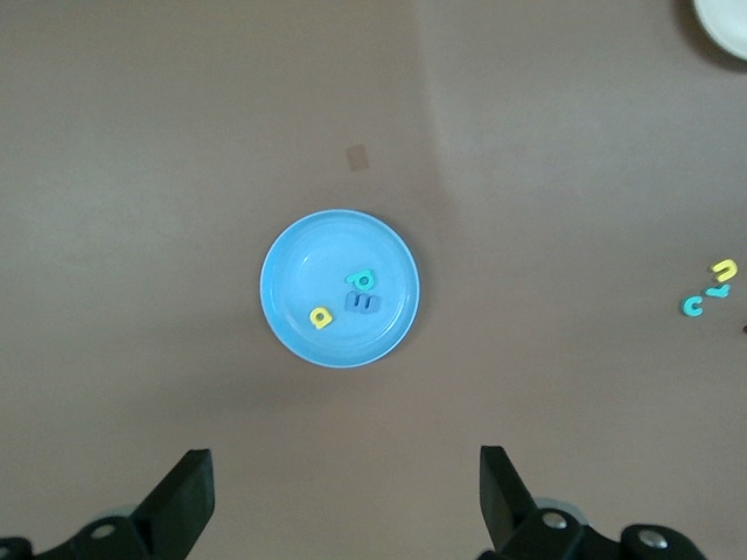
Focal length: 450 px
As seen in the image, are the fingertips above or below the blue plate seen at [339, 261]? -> Below
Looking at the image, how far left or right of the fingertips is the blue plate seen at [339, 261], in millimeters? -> Left 39 millimeters
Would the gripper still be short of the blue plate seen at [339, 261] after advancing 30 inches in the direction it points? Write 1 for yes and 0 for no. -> 0
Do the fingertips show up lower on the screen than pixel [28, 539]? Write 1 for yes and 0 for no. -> 0
